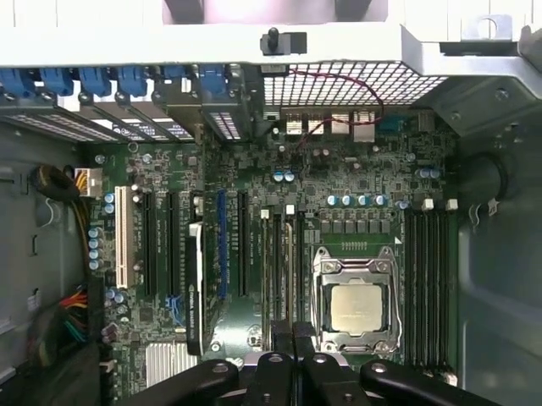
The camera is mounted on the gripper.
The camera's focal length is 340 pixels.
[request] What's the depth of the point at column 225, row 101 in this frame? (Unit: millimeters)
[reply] 181 mm
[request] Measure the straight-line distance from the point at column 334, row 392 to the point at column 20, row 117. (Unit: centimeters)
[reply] 22.4 cm
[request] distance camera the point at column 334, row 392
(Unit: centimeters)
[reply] 9.1 cm
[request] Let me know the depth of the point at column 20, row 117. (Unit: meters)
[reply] 0.198 m
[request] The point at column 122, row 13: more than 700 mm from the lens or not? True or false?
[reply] false
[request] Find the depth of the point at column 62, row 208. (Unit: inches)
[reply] 10.5 in
